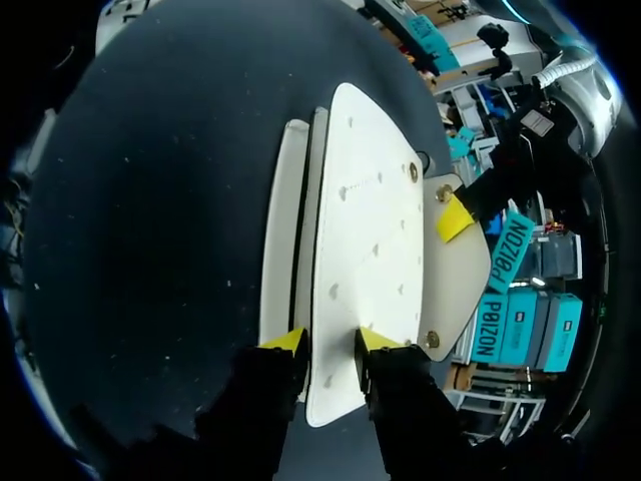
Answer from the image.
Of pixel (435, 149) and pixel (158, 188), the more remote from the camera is pixel (435, 149).
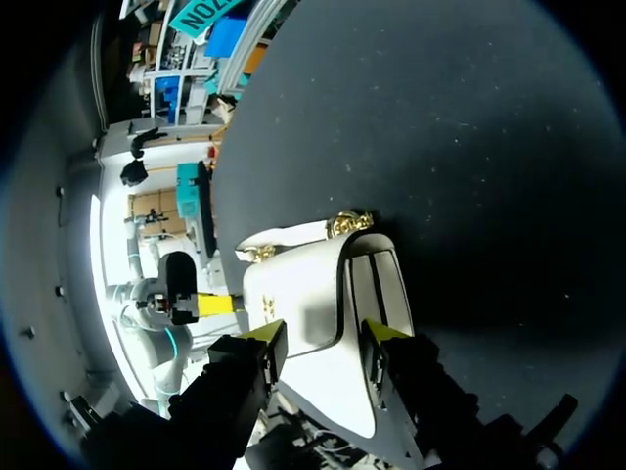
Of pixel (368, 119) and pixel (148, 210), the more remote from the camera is pixel (148, 210).
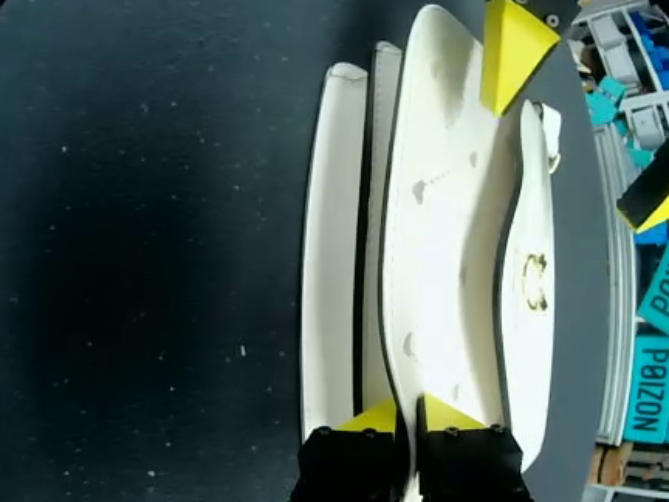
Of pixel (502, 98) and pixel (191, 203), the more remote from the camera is pixel (191, 203).
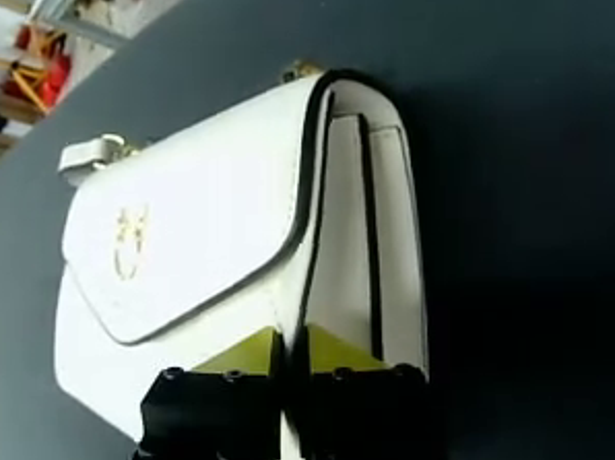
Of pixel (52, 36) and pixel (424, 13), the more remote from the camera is pixel (52, 36).
